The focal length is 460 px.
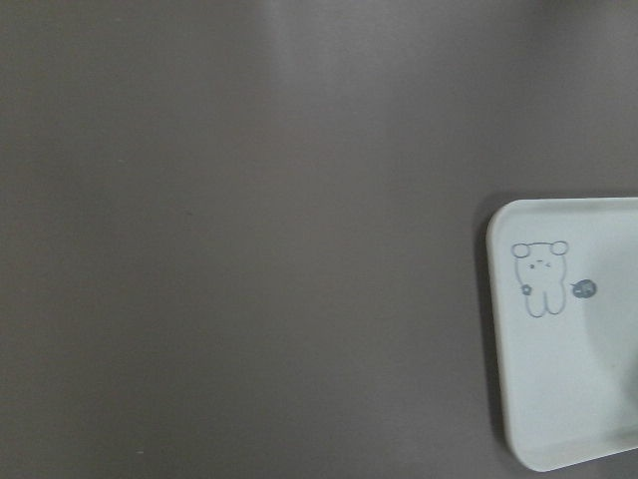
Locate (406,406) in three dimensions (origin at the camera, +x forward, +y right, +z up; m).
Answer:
(0.345, 0.065, -0.122)

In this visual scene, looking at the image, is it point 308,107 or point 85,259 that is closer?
point 85,259

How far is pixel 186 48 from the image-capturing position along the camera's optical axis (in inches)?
12.41

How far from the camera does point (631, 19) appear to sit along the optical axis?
0.441 meters

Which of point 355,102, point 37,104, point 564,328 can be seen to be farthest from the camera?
point 564,328

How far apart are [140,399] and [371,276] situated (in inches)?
6.95

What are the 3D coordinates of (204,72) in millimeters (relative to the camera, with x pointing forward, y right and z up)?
(318, -79, 116)

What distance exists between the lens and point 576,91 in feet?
1.361

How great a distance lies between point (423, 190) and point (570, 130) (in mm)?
160

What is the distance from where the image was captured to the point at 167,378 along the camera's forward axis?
11.74 inches

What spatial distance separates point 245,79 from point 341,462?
27.9 centimetres

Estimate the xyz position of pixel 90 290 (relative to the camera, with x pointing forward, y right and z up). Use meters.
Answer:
(0.288, -0.143, -0.030)

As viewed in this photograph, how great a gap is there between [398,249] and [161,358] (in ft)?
0.602

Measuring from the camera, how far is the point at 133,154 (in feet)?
0.987

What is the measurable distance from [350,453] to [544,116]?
1.052 feet

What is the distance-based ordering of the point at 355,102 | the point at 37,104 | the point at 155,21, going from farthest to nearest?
the point at 355,102, the point at 155,21, the point at 37,104

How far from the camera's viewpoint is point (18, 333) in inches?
10.85

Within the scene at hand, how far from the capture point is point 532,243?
1.269ft

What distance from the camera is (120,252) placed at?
295 mm

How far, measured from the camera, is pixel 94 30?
0.980 ft

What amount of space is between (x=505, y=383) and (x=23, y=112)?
0.393m

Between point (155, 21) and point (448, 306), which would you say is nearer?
point (155, 21)
